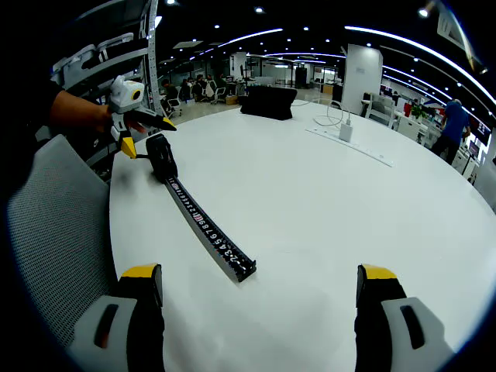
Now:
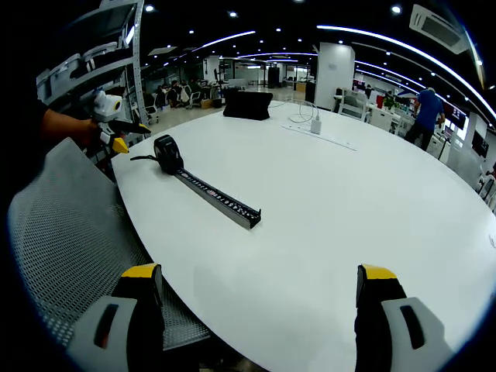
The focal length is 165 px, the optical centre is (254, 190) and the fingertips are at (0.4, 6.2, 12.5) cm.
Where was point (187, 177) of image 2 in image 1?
[177, 190]
